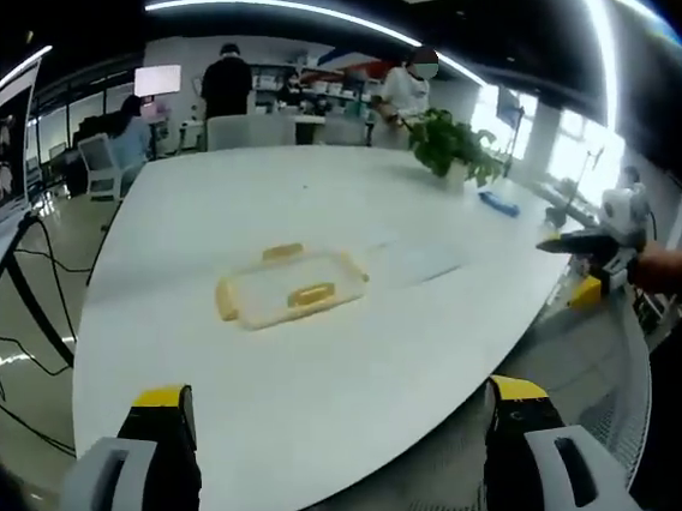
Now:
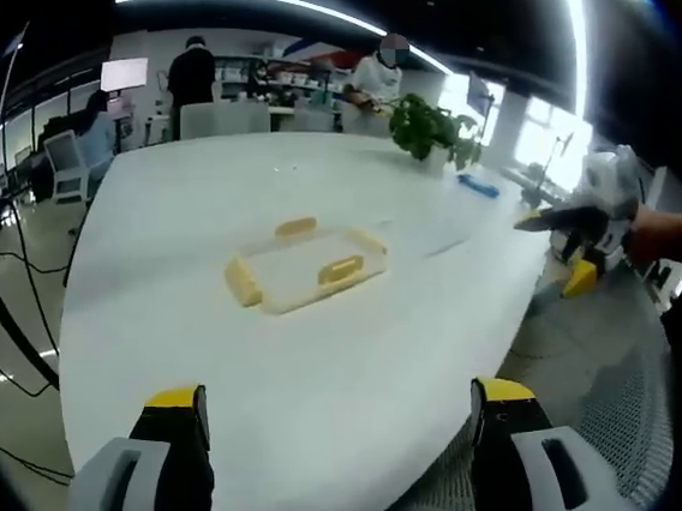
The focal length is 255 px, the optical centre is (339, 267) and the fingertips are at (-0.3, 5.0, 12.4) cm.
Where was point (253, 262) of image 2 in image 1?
[238, 281]
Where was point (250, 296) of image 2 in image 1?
[229, 313]
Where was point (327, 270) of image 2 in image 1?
[296, 295]
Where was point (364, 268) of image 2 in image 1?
[337, 294]
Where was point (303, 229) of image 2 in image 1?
[289, 253]
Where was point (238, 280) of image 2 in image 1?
[222, 297]
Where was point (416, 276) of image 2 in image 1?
[394, 303]
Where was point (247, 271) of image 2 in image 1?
[230, 290]
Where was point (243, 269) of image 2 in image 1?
[227, 288]
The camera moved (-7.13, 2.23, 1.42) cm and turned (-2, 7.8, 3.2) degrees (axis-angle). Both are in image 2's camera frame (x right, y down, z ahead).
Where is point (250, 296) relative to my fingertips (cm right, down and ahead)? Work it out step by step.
Same point in image 1: (229, 313)
Lens distortion: too large to triangulate
Depth by eye ≈ 24.0 cm
Right of the camera ≈ -8.7 cm
Down from the camera ≈ 2.9 cm
From the fingertips = (right, down, depth) − fingertips = (-8.7, 2.9, 24.0) − (-0.3, 5.0, 12.4) = (-8.4, -2.1, 11.6) cm
Between the fingers? no
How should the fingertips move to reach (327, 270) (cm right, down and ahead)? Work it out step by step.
Same point in image 1: (296, 295)
Lens distortion: small
With the camera's turn undone = (296, 295) rotated by (2, -7.8, -3.2) degrees = (261, 290)
Disparity in x = 261 − 327 = -66 px
Pixels from centre = 261 − 339 = -78 px
Depth = (focal length × move right − pixels from centre × move ahead) ÷ disparity = (255 × (-7.13) − (-78) × 1.42) ÷ (-66) = (-1818.15 − (-110.76)) ÷ (-66) = -1707.39 ÷ (-66) = 25.9 cm
Right of the camera = (x − centre x) × depth ÷ focal length = (327 − 339) × 25.9 ÷ 255 = -1.2 cm
Down from the camera = (y − centre y) × depth ÷ focal length = (270 − 267) × 25.9 ÷ 255 = 0.3 cm
From the fingertips = (right, down, depth) − fingertips = (-1.2, 0.3, 25.9) − (-0.3, 5.0, 12.4) = (-0.9, -4.7, 13.5) cm
Between the fingers? no
